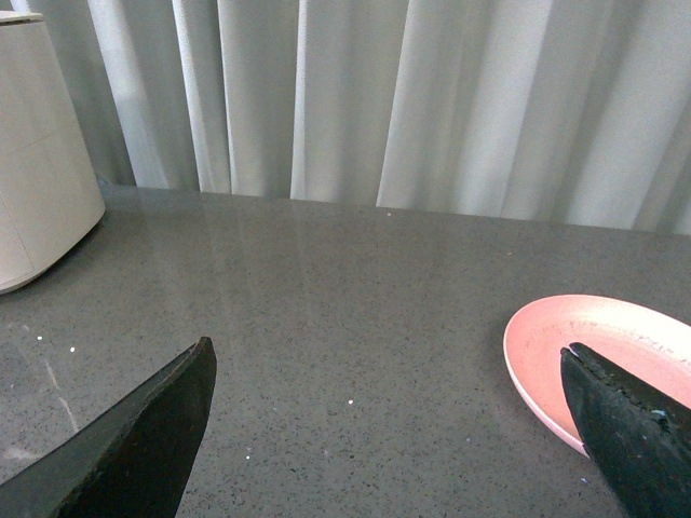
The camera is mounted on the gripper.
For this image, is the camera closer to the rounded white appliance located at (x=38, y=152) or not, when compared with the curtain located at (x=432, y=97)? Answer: Yep.
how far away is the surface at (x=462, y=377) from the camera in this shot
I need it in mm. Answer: Approx. 409 mm.
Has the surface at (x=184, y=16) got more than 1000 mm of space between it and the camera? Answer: Nope.
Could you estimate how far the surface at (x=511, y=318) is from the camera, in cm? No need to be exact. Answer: Approx. 44 cm.
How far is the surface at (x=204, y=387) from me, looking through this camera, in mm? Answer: Approx. 95 mm.
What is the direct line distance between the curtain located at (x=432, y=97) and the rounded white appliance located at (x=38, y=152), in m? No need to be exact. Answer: Approx. 0.52 m.
